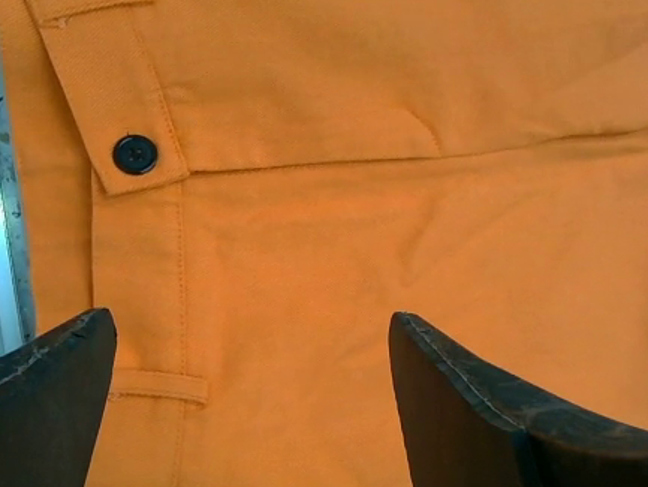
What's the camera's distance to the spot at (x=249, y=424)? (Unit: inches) about 11.1 in
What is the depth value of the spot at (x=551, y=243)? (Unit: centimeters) about 36.3 cm
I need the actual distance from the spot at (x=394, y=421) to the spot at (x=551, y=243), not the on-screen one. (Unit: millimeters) about 144 mm
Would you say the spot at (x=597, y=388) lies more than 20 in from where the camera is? no
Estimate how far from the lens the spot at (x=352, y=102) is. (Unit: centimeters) about 30.9 cm
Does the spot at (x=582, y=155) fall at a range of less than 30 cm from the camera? no
